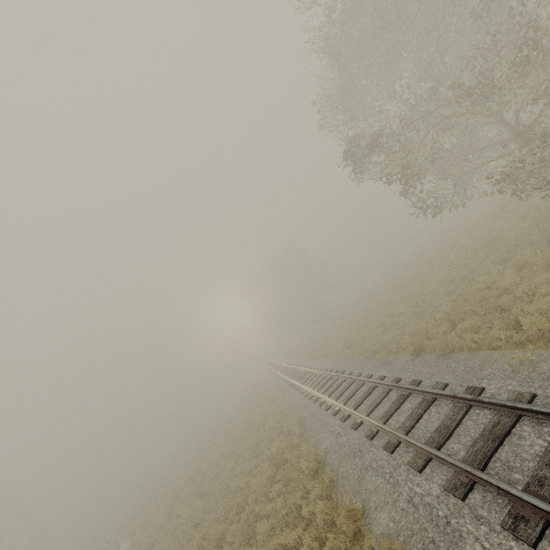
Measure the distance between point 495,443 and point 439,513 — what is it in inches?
63.2

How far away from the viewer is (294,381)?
76.3ft

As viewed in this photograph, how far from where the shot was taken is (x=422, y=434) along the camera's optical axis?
6781 mm

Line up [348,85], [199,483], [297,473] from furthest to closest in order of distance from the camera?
[199,483]
[348,85]
[297,473]

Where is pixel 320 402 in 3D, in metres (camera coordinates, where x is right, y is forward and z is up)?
(2.39, 14.28, -6.63)

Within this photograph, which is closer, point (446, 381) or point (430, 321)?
point (446, 381)

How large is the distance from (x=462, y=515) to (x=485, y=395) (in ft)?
9.05

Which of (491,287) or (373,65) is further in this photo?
(373,65)

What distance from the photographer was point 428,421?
23.0ft

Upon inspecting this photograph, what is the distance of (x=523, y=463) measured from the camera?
4.45 m

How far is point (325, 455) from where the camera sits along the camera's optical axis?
997 centimetres

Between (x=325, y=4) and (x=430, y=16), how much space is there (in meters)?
5.79

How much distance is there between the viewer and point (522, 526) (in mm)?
3742

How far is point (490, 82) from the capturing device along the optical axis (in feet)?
39.2

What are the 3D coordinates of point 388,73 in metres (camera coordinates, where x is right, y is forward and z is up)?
(6.63, 16.02, 11.74)

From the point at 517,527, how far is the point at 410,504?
226 cm

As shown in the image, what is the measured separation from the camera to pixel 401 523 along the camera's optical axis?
5.37 meters

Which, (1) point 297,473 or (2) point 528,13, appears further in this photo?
(2) point 528,13

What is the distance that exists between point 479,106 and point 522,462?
13.4 m

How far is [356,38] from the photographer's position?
15.4 metres

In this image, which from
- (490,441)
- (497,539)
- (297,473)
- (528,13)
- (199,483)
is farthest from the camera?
(199,483)
